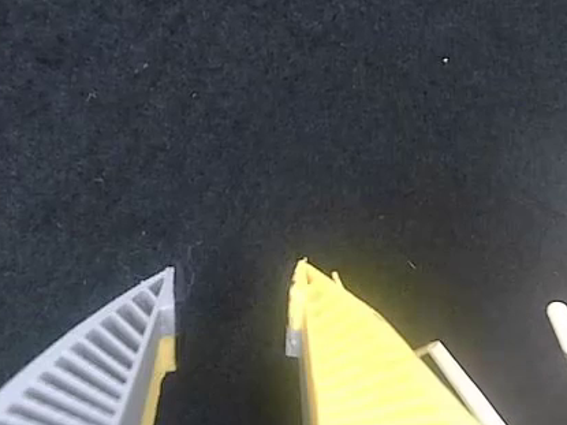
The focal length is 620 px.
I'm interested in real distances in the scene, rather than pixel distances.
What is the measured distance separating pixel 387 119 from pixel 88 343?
10.5cm

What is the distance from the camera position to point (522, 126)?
0.614ft

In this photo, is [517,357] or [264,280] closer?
[264,280]

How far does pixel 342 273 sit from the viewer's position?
0.540ft

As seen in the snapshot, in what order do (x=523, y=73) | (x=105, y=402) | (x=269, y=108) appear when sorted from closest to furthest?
(x=105, y=402), (x=269, y=108), (x=523, y=73)

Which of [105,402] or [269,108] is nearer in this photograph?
[105,402]

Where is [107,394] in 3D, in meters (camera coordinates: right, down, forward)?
(-0.026, 0.027, 0.092)

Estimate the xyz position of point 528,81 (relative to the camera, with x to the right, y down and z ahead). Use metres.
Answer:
(0.073, -0.039, 0.189)

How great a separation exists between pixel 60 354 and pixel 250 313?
0.064m

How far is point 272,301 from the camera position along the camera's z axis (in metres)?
0.158

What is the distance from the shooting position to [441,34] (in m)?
0.181

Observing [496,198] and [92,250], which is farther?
[496,198]

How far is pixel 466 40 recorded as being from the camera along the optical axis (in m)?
0.184

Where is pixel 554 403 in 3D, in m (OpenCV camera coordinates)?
(0.076, 0.054, 0.181)

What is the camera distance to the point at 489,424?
0.172 m

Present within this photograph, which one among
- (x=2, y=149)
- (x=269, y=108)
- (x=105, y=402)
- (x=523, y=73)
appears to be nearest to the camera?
(x=105, y=402)

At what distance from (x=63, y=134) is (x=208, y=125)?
35 mm

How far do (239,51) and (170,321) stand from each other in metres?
0.078

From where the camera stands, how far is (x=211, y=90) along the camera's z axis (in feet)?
0.517

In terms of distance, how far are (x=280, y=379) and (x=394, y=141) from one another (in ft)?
0.232

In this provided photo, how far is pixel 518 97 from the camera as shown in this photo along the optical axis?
18.7 cm

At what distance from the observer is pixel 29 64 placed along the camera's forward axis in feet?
0.473

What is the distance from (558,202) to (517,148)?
20mm
